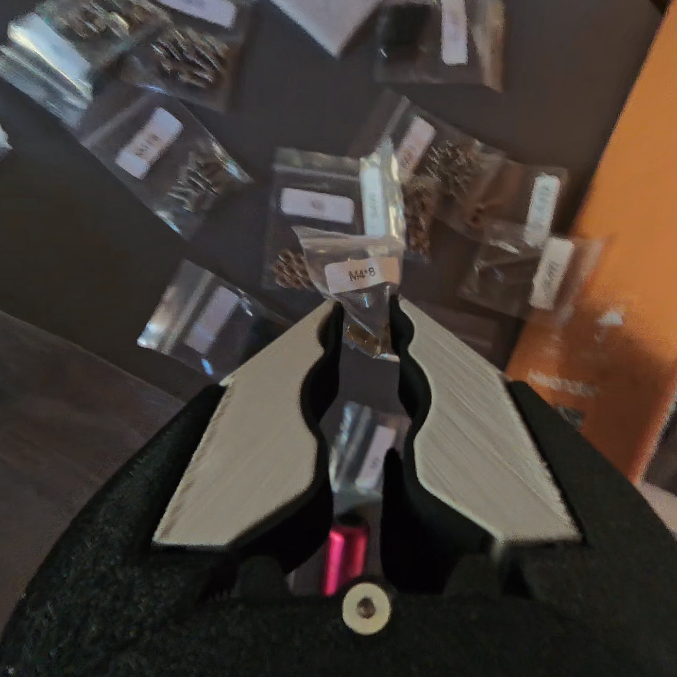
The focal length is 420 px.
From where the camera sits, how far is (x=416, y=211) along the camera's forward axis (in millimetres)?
188

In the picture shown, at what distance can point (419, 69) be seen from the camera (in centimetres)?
18.4

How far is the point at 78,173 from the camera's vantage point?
177 millimetres

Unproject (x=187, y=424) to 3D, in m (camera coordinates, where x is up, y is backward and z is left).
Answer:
(-0.017, -0.086, 0.030)

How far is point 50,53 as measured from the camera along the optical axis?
0.168 m

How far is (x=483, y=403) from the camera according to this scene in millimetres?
86

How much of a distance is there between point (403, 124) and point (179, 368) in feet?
0.479

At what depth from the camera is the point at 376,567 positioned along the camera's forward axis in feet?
0.646

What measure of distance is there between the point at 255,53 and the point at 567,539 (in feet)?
0.672

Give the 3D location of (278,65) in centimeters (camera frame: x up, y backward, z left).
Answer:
(11.6, -18.1, 2.4)

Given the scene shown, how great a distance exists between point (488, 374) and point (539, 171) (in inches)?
5.64

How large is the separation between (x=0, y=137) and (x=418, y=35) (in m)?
0.175

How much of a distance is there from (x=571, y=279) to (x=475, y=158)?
7.1 cm

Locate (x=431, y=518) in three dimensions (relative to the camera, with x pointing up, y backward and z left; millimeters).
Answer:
(-30, -68, -16)

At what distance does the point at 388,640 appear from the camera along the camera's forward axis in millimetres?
48

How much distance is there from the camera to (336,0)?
0.178 metres

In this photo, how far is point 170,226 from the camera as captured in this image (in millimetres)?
181
